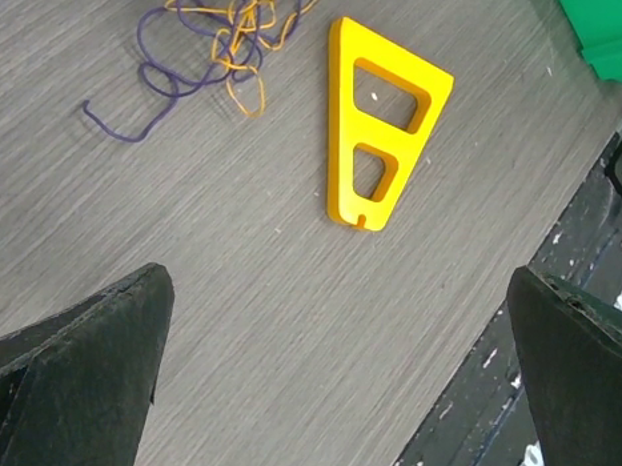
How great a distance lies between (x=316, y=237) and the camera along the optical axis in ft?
1.200

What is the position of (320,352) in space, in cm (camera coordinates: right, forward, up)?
(0.7, 36.8, -7.5)

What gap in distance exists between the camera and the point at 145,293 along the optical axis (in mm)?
131

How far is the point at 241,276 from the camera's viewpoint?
1.126 feet

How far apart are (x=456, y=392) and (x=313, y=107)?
0.231 metres

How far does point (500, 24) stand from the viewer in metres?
0.443

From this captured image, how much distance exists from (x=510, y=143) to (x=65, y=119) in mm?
322

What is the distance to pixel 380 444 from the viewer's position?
0.391 metres

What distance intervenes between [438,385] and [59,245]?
0.268 metres

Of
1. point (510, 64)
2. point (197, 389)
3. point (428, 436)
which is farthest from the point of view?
point (510, 64)

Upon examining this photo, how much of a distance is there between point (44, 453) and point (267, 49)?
29.7 cm

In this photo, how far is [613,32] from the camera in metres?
0.454

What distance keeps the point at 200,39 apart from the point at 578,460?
294mm

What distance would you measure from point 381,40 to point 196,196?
15.7cm

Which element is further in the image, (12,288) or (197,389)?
(197,389)

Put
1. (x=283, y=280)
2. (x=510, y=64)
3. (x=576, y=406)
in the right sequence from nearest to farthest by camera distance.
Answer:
(x=576, y=406) < (x=283, y=280) < (x=510, y=64)

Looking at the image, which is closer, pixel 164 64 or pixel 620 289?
pixel 164 64

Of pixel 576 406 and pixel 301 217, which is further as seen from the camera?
pixel 301 217

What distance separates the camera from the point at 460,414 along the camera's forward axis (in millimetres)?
423

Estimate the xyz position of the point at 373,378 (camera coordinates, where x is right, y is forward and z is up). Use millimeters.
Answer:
(43, 387, -97)

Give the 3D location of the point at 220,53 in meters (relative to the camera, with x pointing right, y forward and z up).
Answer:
(-0.052, 0.335, 0.104)

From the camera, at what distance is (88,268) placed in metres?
0.304

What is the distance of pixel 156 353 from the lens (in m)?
0.142
